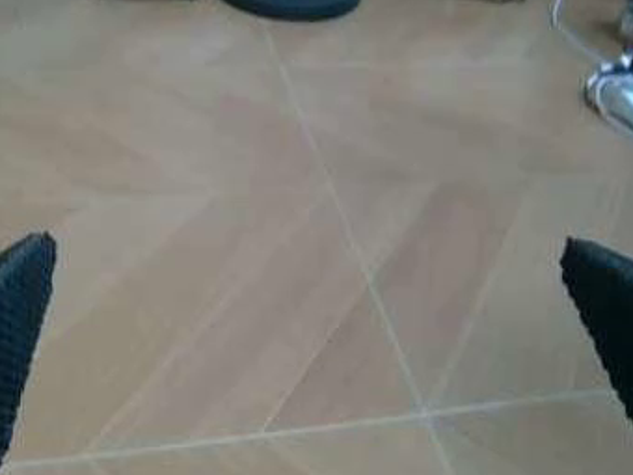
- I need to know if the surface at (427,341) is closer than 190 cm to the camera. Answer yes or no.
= yes
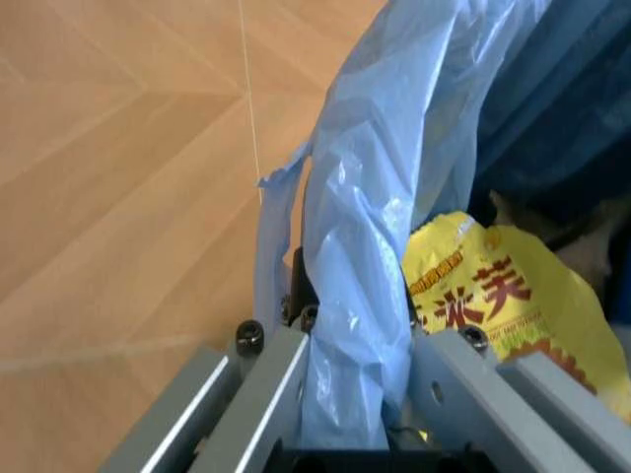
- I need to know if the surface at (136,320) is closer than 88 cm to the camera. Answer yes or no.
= yes
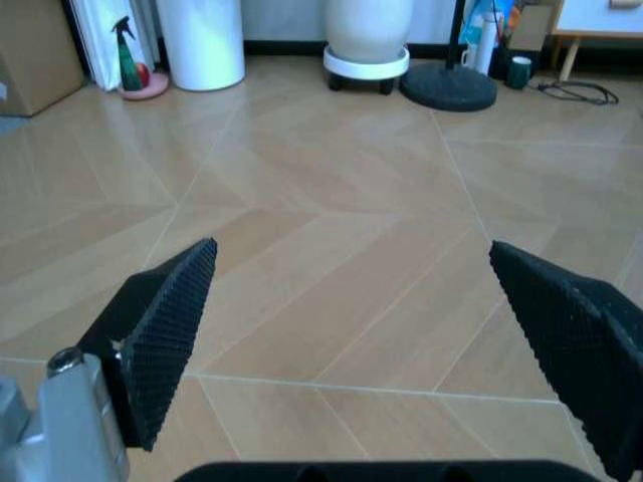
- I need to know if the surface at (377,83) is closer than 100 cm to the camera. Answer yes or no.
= no
